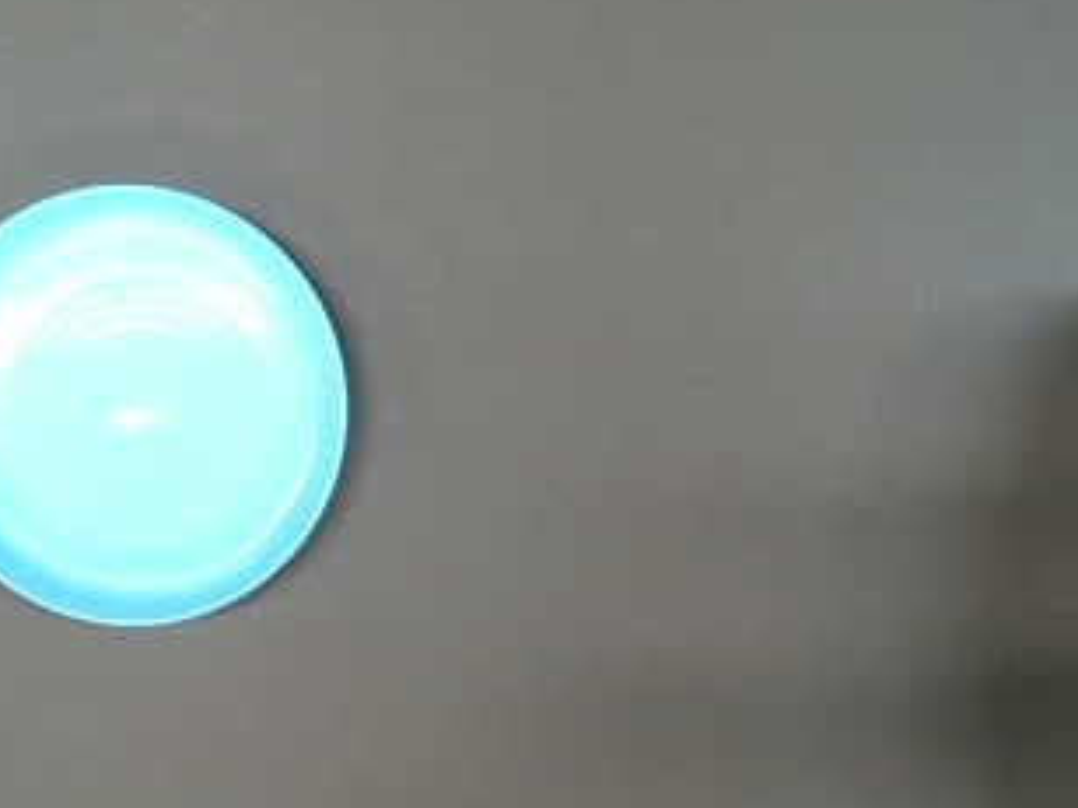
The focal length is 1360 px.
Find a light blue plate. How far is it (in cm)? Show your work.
Position in the image: (131, 362)
Endpoints: (127, 187), (127, 624)
Size in pixels = 624 − 187 = 437 px
True size ≈ 18.6 cm
Distance from the camera = focal length × true size ÷ size in pixels = 1360 × 18.6 ÷ 437 = 57.9 cm
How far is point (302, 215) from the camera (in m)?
0.581
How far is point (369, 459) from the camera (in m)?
0.593
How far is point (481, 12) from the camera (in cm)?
57.0
